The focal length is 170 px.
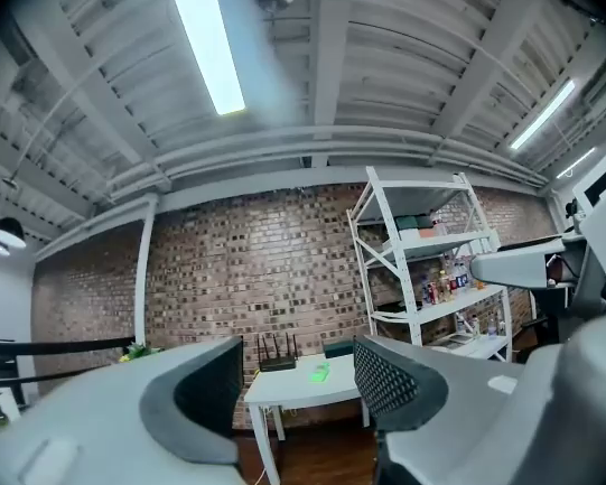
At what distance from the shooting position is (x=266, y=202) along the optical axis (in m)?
1.699

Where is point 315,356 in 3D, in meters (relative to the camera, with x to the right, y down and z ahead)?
(0.097, 0.895, 1.151)

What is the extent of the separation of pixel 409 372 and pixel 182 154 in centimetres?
187.3

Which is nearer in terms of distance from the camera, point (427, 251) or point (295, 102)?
point (427, 251)

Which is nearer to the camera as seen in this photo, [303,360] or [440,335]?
[303,360]

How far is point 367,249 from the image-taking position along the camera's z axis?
1.262 metres

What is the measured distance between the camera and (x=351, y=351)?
1.079m

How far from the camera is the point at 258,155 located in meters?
1.506

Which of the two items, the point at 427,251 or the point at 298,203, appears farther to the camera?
the point at 298,203

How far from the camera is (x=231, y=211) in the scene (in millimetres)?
1660

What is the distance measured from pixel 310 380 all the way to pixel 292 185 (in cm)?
171.2

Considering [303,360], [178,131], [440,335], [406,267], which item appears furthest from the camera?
[178,131]

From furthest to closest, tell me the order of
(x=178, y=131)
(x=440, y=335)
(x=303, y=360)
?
1. (x=178, y=131)
2. (x=440, y=335)
3. (x=303, y=360)

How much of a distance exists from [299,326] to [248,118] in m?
2.037

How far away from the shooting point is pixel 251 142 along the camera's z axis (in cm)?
157.0

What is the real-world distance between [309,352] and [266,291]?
0.626 m

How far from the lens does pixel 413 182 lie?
104.4cm

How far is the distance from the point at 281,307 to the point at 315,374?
655mm

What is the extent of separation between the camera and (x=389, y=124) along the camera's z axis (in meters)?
1.710

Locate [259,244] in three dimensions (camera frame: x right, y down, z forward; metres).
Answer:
(-0.403, 0.018, 1.534)

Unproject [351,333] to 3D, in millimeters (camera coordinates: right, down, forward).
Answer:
(406, 757, 1266)

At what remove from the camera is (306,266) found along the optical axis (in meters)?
1.471

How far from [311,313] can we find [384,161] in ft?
6.525
